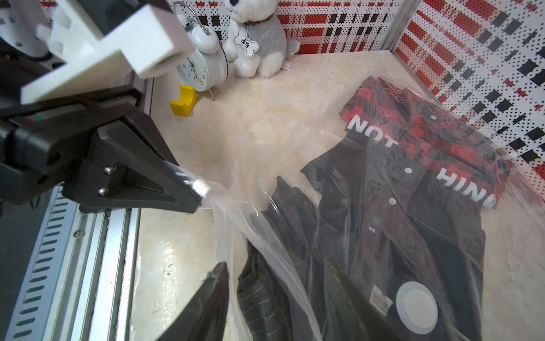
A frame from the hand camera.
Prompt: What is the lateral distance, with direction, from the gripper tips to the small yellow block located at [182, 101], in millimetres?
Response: About 205mm left.

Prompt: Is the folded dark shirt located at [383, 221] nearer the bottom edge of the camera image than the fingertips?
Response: No.

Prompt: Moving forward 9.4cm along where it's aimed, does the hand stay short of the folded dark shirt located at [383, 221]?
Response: Yes.

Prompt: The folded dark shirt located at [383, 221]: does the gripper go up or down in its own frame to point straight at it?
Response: The gripper should go down.

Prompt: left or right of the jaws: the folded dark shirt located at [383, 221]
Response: Right, that's it.

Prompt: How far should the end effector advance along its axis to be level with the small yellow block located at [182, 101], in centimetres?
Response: Roughly 38cm ahead of the tips.

